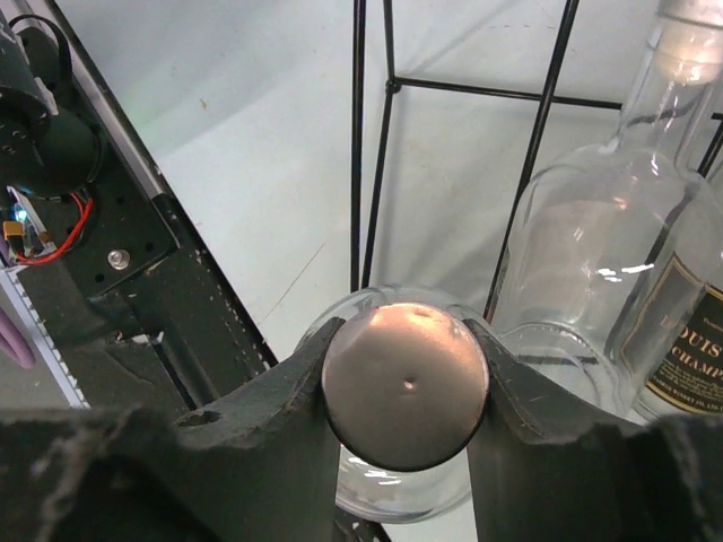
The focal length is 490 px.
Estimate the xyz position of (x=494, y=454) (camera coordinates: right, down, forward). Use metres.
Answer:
(0.023, 0.031, 0.081)

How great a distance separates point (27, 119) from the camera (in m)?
0.267

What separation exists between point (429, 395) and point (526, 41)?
0.346 meters

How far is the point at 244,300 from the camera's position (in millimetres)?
353

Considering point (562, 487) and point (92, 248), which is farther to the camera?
point (92, 248)

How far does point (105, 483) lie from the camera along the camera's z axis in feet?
0.126

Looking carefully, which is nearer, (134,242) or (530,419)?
(530,419)

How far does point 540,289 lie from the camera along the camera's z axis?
21.9 centimetres

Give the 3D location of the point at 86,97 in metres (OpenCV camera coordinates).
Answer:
(-0.202, -0.128, 0.375)

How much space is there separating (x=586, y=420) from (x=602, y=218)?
0.151 m

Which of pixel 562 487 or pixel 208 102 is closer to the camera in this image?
pixel 562 487

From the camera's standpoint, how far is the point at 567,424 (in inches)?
2.73

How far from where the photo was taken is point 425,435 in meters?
0.099

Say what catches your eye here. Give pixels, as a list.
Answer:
- clear wine bottle (407, 390)

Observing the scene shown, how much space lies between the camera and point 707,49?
0.499ft

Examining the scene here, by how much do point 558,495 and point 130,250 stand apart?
357mm

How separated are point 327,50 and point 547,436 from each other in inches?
14.33

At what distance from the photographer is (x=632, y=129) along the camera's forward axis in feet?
0.613
